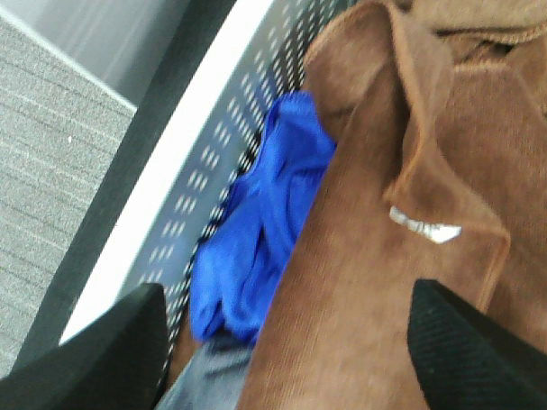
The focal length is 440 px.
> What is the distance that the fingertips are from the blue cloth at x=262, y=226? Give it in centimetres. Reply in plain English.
Distance from the claw tips to the blue cloth at x=262, y=226 is estimated at 11.0 centimeters.
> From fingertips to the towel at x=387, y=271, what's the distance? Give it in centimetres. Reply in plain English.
The distance separating the towel at x=387, y=271 from the fingertips is 9.5 centimeters.
